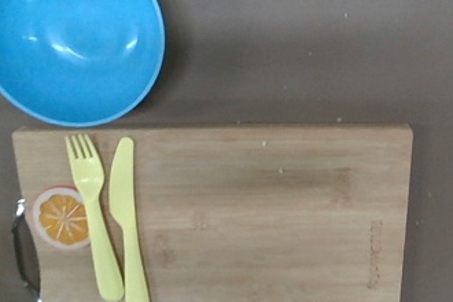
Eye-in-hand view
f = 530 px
(1) Assess: is the orange at 58,212 narrow enough for a finger spread of 10 centimetres?
A: Yes
B: No
Solution: A
(2) To get the orange at 58,212 over to the cutting board at 271,225, would it have to go right or left in the image?
A: right
B: left
Solution: A
